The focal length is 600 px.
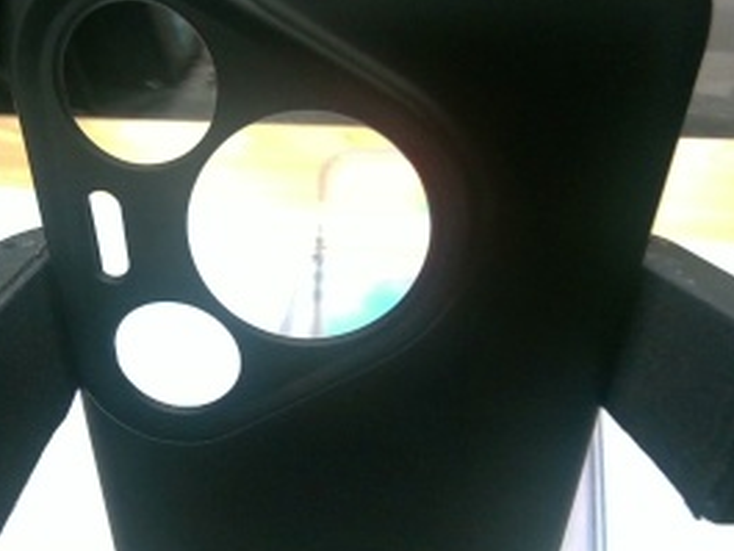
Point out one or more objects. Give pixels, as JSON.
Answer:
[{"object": "case", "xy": [469, 394]}]

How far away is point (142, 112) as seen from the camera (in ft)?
4.998

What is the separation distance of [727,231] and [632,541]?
19.0 cm

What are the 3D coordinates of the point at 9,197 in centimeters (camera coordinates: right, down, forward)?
(-24.0, -5.2, 37.4)

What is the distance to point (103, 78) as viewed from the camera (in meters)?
1.475

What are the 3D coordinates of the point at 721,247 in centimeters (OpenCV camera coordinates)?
(16.5, -1.3, 31.0)

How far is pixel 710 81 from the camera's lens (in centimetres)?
149.5

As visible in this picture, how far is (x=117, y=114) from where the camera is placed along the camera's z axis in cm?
150.5

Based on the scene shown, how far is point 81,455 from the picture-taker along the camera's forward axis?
257 mm

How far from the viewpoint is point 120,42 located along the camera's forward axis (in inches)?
56.91

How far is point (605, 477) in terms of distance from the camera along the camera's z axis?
236 millimetres

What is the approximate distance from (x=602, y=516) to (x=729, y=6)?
1713 mm

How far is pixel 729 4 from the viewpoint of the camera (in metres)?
1.563
